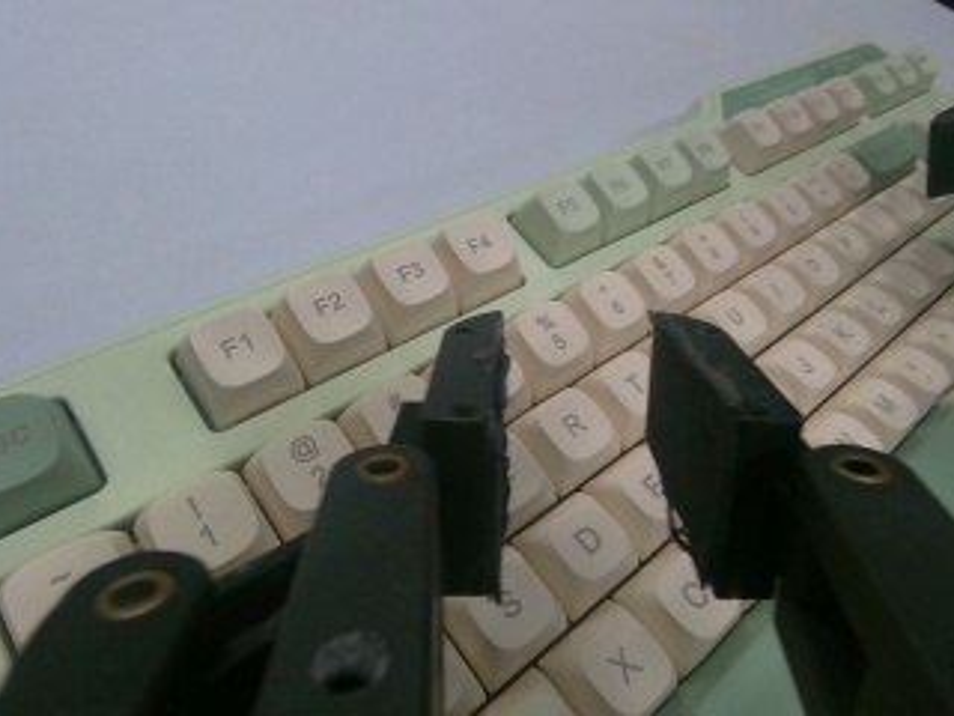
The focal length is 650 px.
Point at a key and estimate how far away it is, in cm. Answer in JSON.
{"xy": [242, 377], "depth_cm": 11.5}
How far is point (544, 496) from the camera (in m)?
0.122
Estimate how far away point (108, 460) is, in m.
0.110
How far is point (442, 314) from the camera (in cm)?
14.1
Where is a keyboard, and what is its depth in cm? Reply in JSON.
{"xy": [755, 222], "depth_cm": 17.9}
